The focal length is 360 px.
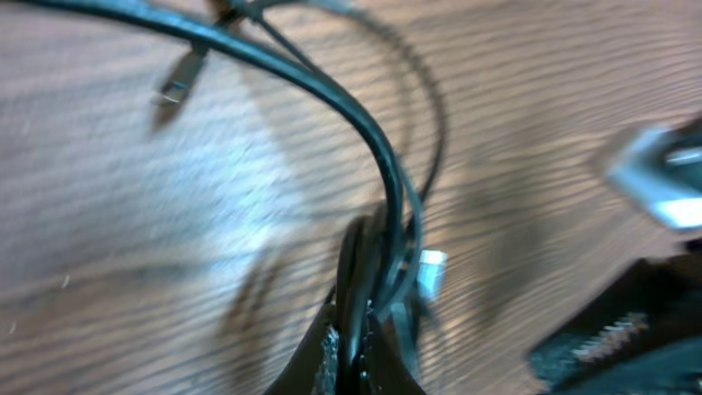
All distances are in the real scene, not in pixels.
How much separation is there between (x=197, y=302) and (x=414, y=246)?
110 mm

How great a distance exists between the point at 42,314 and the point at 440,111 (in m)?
0.22

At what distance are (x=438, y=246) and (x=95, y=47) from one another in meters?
0.19

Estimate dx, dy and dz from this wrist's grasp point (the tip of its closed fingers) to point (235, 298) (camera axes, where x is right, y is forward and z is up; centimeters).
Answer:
(-5.0, 5.9, -1.0)

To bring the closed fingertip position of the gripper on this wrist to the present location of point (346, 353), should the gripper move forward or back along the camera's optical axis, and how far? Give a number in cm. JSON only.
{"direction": "back", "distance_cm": 2.3}

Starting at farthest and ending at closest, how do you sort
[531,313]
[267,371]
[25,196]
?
[531,313] > [267,371] > [25,196]

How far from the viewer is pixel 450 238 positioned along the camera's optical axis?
0.21m

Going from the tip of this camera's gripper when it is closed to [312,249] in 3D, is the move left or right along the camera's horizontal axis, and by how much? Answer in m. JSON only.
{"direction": "left", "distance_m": 0.019}

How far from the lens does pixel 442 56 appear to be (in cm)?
23.5

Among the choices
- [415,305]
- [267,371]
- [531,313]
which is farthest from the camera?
[531,313]

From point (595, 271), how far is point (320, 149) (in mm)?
237

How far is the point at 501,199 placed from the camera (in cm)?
23.9

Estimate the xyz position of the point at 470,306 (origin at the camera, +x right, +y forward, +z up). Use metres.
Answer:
(0.070, 0.212, -0.065)

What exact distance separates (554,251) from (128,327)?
261 mm

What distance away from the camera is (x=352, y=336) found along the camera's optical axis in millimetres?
76

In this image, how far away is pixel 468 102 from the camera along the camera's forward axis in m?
0.24

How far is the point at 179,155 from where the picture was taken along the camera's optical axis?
0.15 metres

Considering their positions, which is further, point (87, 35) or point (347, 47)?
point (347, 47)

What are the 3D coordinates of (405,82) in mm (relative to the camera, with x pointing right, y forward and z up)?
(32, 217, 70)

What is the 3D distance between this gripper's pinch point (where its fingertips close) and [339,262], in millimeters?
84

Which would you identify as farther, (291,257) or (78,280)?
(291,257)

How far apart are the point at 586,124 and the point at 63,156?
353 mm

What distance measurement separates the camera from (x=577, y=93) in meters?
0.30

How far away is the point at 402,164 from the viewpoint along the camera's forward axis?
0.21m

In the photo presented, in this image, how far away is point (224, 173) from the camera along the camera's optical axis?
16.1cm

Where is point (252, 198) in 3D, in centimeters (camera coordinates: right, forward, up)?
(-4.6, 16.5, 0.0)

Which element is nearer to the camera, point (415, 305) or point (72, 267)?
point (72, 267)
